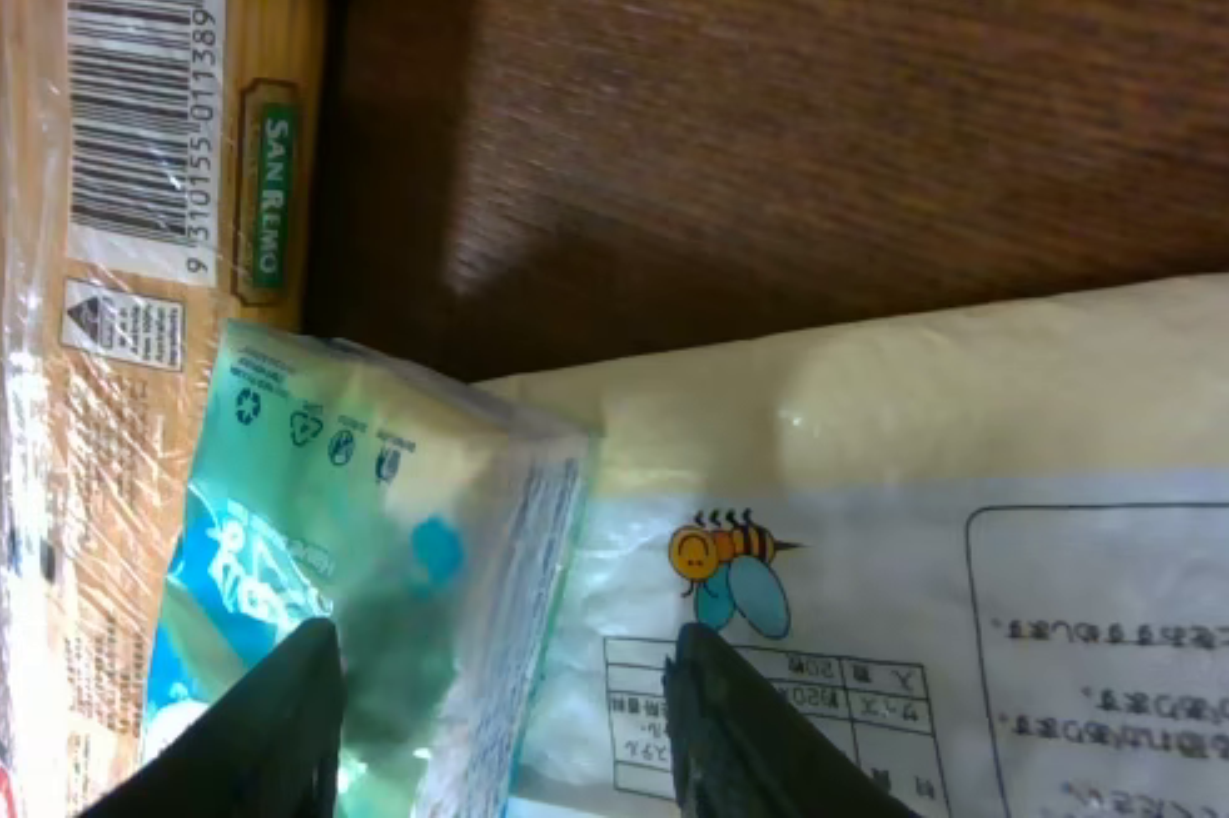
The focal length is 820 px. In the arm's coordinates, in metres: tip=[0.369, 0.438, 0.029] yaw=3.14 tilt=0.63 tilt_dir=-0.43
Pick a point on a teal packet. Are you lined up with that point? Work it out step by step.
Teal packet: at (336, 594)
Spot straight below the gripper: (499, 662)
Gap right in the image ≈ -0.014 m
Gap up in the image ≈ 0.009 m
Image right, in the arm's axes = (cos(yaw), sin(yaw)) = (cos(3.14), sin(3.14)) = (-1.000, 0.002)
Image up, in the arm's axes = (-sin(yaw), cos(yaw)) = (-0.002, -1.000)
Move = gap right · image right + gap up · image up = -0.014 · (-1.000, 0.002) + 0.009 · (-0.002, -1.000) = (0.014, -0.009) m
Goal = tip + move = (0.369, 0.438) + (0.014, -0.009) = (0.383, 0.429) m
Length of the move = √(0.014² + (-0.009)²) = 0.017 m
Lined up (within 0.02 m)? 0.017 < 0.02, so yes
